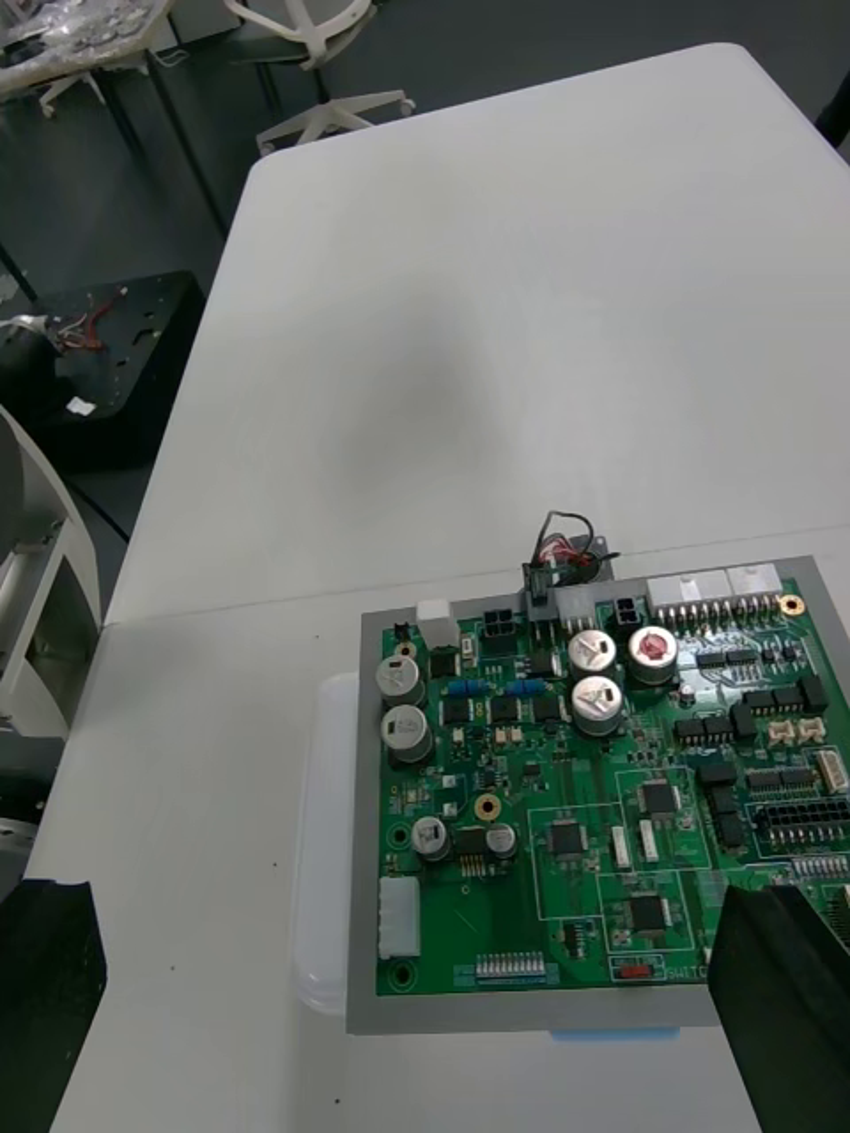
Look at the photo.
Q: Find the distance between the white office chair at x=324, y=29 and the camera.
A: approximately 2396 millimetres
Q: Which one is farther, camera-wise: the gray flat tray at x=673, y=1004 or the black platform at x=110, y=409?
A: the black platform
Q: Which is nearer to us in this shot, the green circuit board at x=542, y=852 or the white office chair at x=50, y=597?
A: the green circuit board
